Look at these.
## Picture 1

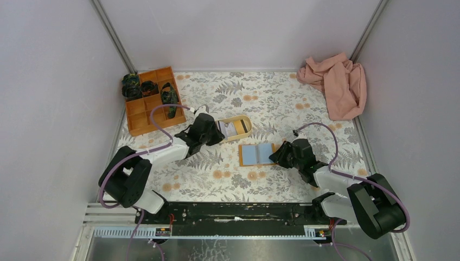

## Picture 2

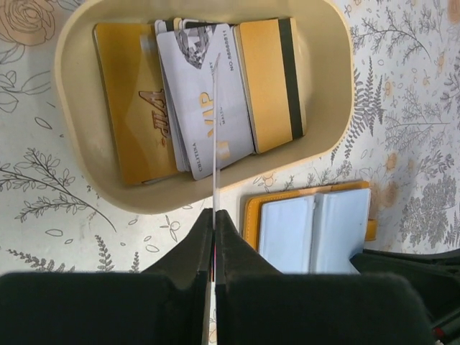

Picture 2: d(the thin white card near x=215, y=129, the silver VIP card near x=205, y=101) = 18 mm.
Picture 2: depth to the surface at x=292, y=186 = 266 mm.
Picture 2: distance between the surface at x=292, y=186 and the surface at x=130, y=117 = 152 mm.
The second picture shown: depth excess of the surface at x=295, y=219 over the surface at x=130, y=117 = 96 mm.
